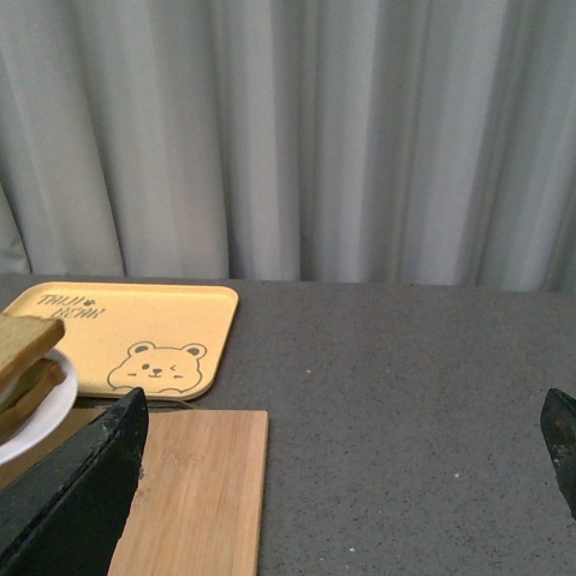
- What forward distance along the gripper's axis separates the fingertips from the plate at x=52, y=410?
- Around 8.2 inches.
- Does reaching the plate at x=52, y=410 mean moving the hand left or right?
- Left.
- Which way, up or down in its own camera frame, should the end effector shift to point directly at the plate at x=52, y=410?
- Down.
